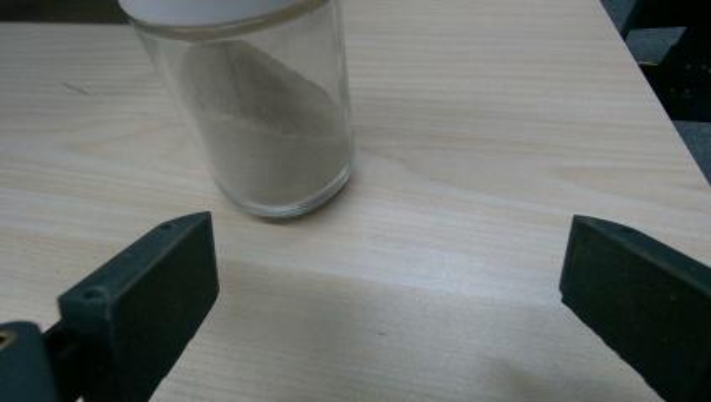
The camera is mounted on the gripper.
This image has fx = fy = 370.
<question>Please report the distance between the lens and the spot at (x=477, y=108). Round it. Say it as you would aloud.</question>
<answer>Twenty-three centimetres</answer>
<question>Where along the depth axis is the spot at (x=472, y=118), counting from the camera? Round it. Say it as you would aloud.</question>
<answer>Twenty-two centimetres</answer>
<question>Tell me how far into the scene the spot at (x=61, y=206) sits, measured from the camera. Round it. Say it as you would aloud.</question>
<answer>Nineteen centimetres</answer>
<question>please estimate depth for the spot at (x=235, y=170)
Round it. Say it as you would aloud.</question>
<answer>Sixteen centimetres</answer>
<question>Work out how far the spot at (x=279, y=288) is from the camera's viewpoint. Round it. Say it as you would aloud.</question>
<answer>Fifteen centimetres</answer>
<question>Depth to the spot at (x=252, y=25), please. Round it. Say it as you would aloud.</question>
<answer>Eleven centimetres</answer>
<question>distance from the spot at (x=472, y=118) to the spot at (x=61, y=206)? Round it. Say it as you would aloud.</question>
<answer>Twenty-four centimetres</answer>
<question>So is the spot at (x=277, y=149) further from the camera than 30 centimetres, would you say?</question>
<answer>No</answer>
